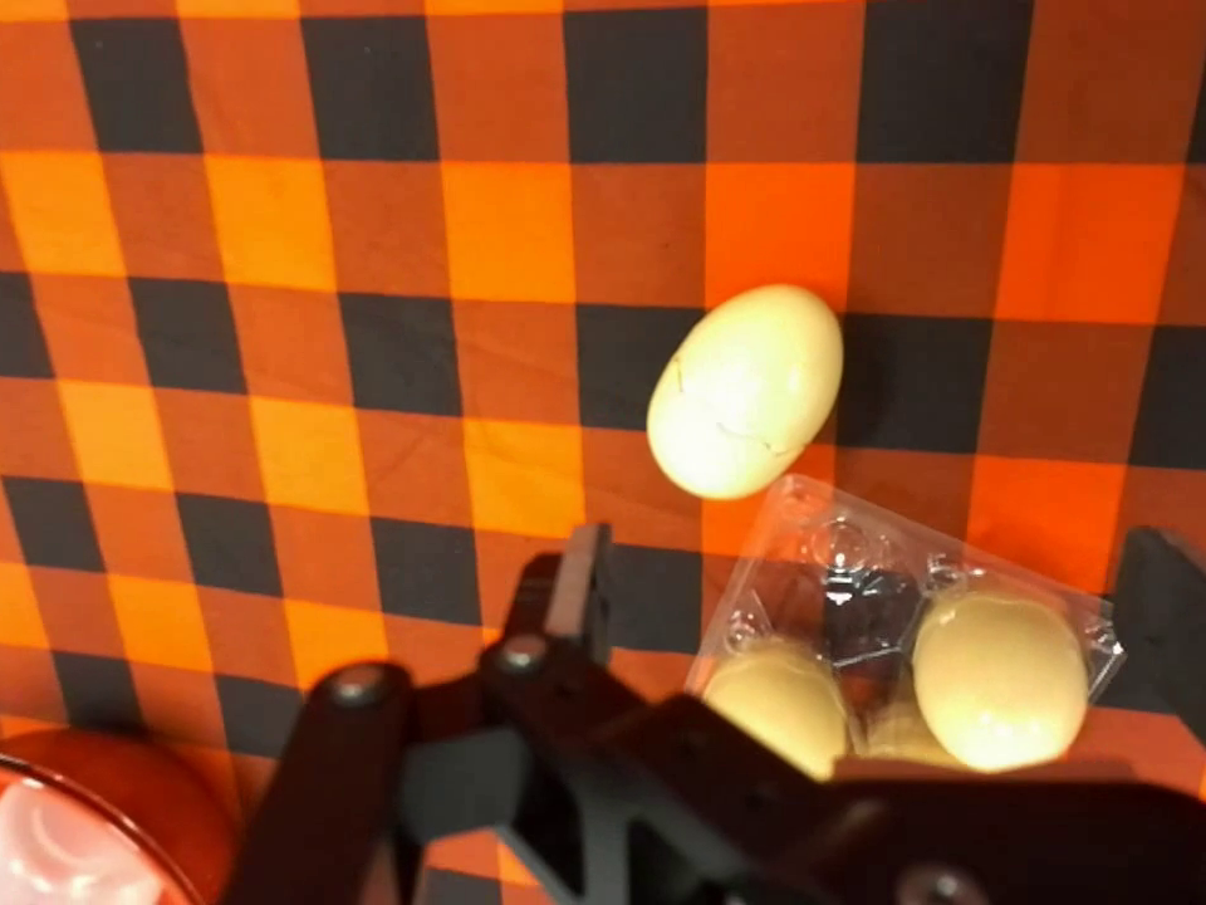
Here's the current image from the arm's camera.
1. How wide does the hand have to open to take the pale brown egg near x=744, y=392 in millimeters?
43 millimetres
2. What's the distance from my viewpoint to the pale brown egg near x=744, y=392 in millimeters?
234 millimetres
